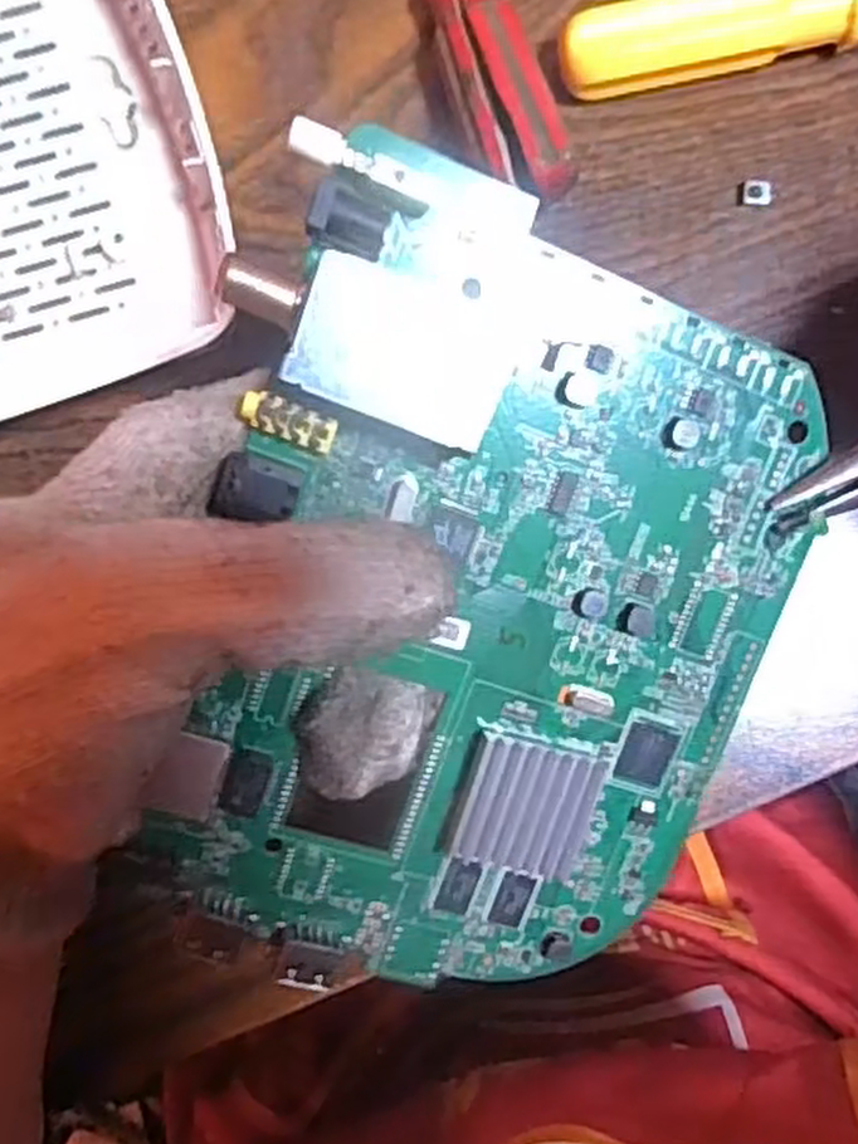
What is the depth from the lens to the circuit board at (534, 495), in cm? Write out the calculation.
Opposite edges: (567, 253), (314, 988)
True size across the line of sight ~ 15.8 cm
Size in pixels = sqrt((567 - 314)**2 + (988 - 253)**2) = 777 px
Focal length ~ 980 px
Distance = focal length * true size / size in pixels = 980 * 15.8 / 777 = 19.9 cm
